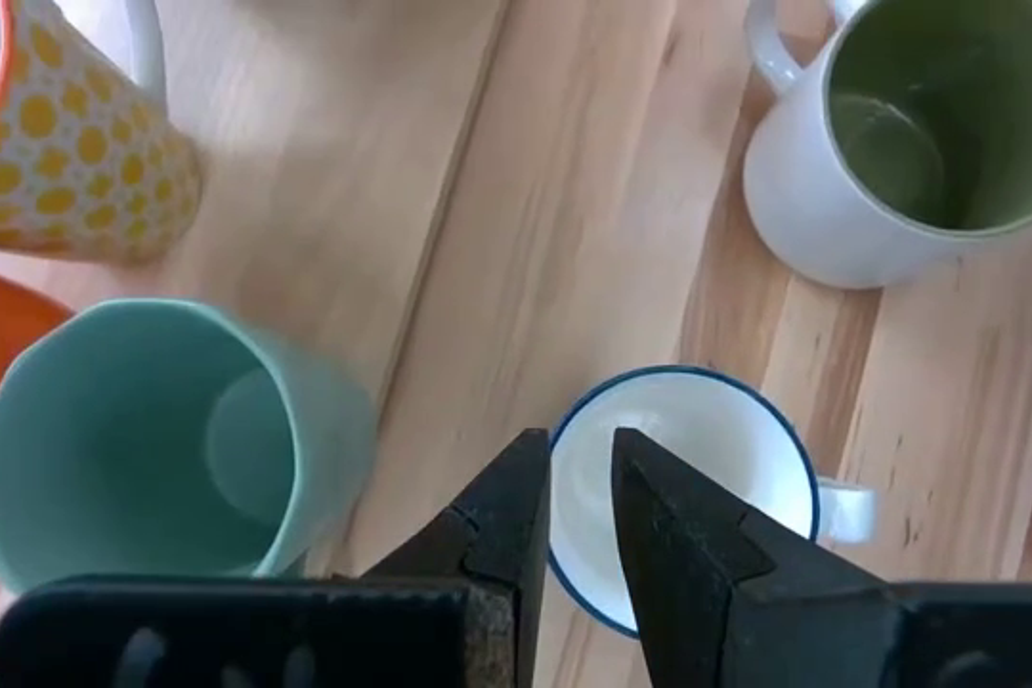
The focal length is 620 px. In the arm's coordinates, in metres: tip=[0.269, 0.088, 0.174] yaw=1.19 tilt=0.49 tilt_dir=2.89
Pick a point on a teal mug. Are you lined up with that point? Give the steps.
Teal mug: at (153, 444)
Going straight down, the gripper lands at: (582, 447)
Gap right in the image ≈ -0.148 m
Gap up in the image ≈ 0.000 m
Image right, in the arm's axes = (cos(yaw), sin(yaw)) = (cos(1.19), sin(1.19)) = (0.372, 0.928)
Image up, in the arm's axes = (-sin(yaw), cos(yaw)) = (-0.928, 0.372)
Move = gap right · image right + gap up · image up = -0.148 · (0.372, 0.928) + 0.000 · (-0.928, 0.372) = (-0.055, -0.137) m
Target = tip + move = (0.269, 0.088) + (-0.055, -0.137) = (0.214, -0.049) m
Distance to move = √((-0.055)² + (-0.137)²) = 0.148 m
Lined up (within 0.02 m)? 0.148 ≥ 0.02, so no
